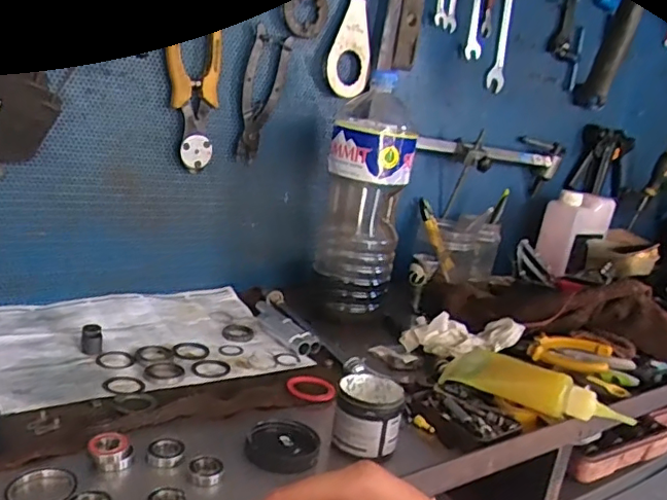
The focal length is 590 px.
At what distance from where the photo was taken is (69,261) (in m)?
0.650

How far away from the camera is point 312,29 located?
2.383ft

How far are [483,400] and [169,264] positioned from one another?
39.4cm

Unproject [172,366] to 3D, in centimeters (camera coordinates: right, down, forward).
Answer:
(-15.0, 10.9, 55.1)

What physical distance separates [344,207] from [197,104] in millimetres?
207

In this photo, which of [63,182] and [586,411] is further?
[63,182]

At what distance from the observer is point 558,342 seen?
0.684 meters

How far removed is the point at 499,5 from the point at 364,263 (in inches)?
18.61

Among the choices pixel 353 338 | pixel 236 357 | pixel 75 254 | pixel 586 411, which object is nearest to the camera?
pixel 586 411

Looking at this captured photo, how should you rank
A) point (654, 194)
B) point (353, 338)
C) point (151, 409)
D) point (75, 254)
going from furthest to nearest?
point (654, 194) → point (353, 338) → point (75, 254) → point (151, 409)

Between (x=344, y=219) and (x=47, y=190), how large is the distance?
0.327m

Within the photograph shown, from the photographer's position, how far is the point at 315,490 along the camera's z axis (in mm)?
220

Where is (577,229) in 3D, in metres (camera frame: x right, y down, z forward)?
(0.411, -0.034, 0.996)

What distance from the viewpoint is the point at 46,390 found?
0.484 meters

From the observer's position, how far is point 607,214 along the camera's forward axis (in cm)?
101.9

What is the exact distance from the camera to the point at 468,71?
0.895 metres

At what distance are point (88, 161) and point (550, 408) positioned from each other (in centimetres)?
52.3

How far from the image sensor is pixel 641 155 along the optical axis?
1230 mm

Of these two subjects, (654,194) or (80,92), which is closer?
(80,92)

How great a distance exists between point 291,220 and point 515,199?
0.460 m

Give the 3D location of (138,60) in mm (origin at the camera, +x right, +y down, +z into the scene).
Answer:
(-207, -201, 627)

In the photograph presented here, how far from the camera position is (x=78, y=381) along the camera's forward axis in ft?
1.662

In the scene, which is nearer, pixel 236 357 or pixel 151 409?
pixel 151 409
